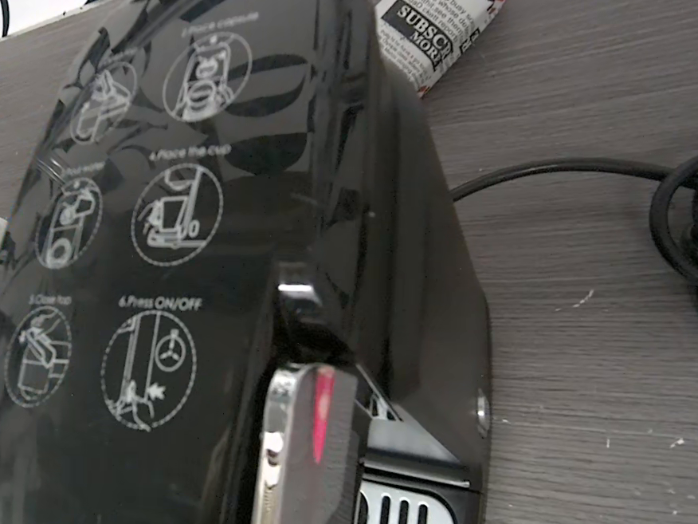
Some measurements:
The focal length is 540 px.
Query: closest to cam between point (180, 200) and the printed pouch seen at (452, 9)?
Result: point (180, 200)
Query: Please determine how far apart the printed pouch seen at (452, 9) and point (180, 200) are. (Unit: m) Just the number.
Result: 0.274
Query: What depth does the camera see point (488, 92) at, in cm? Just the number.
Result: 36.2
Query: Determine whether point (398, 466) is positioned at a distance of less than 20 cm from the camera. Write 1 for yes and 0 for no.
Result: 0
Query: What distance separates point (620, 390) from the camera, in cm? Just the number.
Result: 29.0
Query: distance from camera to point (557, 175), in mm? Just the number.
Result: 333
